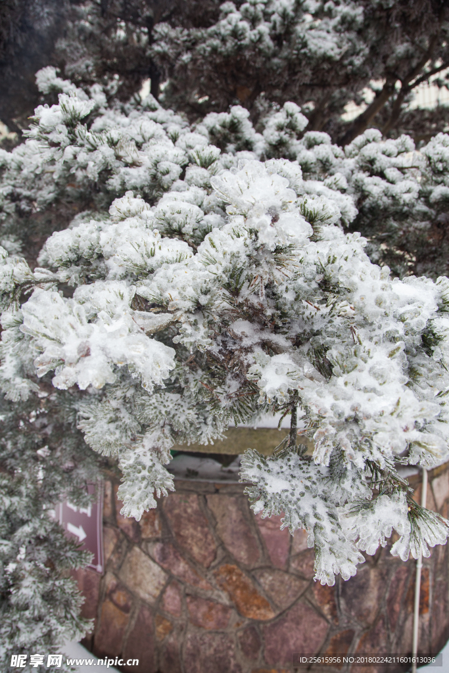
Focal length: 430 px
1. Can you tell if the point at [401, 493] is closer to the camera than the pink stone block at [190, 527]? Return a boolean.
True
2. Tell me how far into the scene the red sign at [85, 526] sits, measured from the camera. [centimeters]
153.0 centimeters.
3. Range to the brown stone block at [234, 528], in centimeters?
131.2 centimeters.
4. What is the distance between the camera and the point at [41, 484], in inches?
47.6 inches.
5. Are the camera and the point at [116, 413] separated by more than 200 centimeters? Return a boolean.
False
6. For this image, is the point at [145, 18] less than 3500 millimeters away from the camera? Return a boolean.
True
